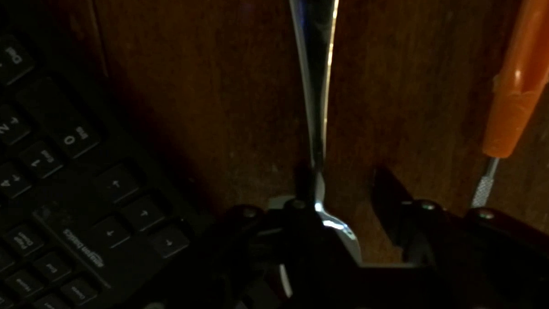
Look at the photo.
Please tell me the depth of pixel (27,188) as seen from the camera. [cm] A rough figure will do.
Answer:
Roughly 16 cm.
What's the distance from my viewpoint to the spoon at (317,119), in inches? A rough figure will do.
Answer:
Roughly 6 in.
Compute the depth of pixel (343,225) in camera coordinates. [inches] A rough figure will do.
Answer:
Roughly 7 in.
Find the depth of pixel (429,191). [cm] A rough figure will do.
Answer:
Roughly 17 cm.
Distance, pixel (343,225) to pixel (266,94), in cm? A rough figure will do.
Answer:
Roughly 8 cm.
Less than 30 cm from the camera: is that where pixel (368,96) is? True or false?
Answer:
True.
